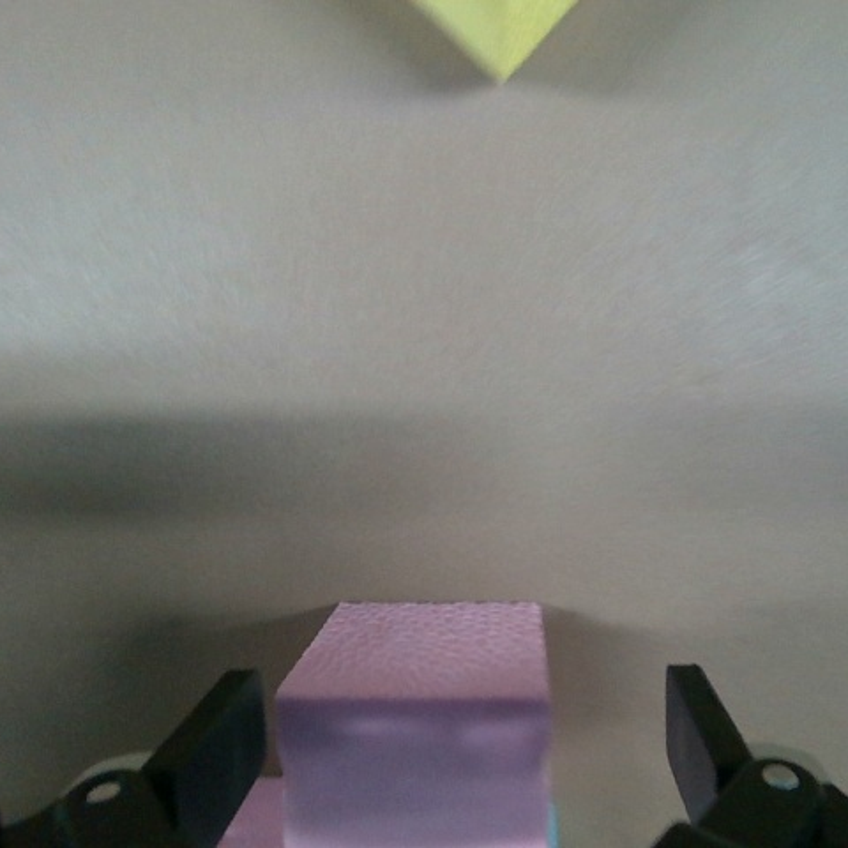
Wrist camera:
my fingertips and the small pale purple foam cube at (412,711): how far apart? In centimetres, please.
Roughly 2.4 cm
